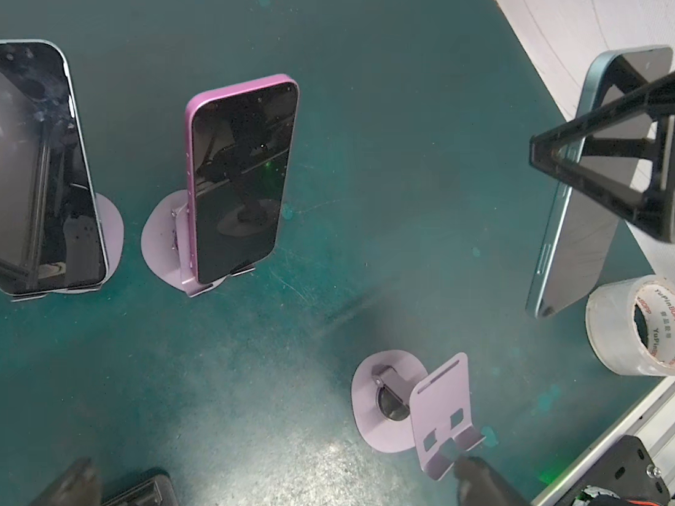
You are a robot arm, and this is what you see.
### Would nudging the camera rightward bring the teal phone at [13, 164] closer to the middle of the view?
no

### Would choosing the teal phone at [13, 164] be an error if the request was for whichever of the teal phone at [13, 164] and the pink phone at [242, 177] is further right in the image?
yes

